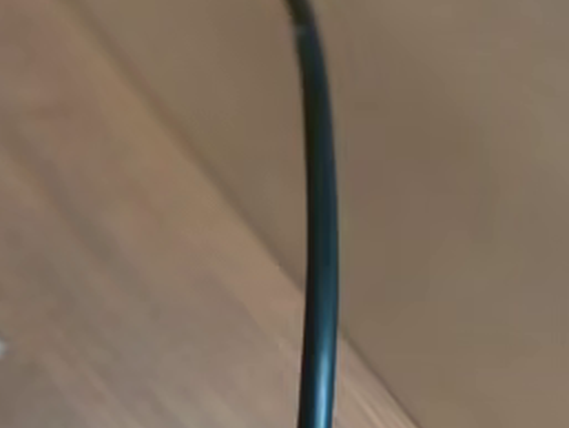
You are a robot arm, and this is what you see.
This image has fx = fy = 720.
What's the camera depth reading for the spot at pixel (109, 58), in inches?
20.5 inches
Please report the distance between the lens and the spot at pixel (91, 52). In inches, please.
20.3 inches
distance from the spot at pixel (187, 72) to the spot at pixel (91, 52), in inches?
2.9 inches
